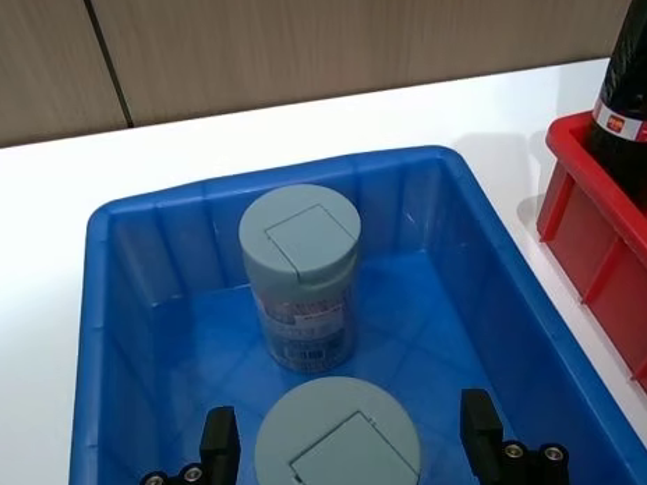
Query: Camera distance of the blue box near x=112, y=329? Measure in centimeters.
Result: Along the camera's viewing axis, the blue box near x=112, y=329 is 20.9 centimeters out.
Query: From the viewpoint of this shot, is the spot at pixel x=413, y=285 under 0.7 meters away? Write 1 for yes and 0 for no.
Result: 1
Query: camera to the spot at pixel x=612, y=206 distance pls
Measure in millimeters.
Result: Measured from the camera, the spot at pixel x=612, y=206 is 242 millimeters away.
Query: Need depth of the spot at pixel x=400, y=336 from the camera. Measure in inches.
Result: The distance between the lens and the spot at pixel x=400, y=336 is 10.8 inches.
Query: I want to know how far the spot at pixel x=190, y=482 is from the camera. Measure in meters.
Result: The spot at pixel x=190, y=482 is at a depth of 0.152 meters.
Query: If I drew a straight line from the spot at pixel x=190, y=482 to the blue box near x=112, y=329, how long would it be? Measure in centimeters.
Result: A straight line from the spot at pixel x=190, y=482 to the blue box near x=112, y=329 would be 7.9 centimeters long.
